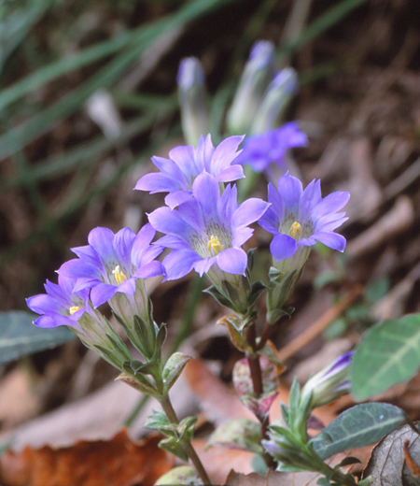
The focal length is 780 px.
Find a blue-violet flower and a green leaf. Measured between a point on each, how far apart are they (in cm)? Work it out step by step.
Blue-violet flower: at (208, 233), depth ≈ 18.0 cm
Green leaf: at (357, 428), depth ≈ 17.7 cm
Offset across the image ≈ 5.6 cm
Depth offset = 18.0 - 17.7 = 0.3 cm
Distance = √(offset across the image² + depth offset²) = √(5.6² + 0.3²) = 5.6 cm
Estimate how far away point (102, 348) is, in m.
0.182
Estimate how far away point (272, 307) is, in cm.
18.7
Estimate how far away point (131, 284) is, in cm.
16.3
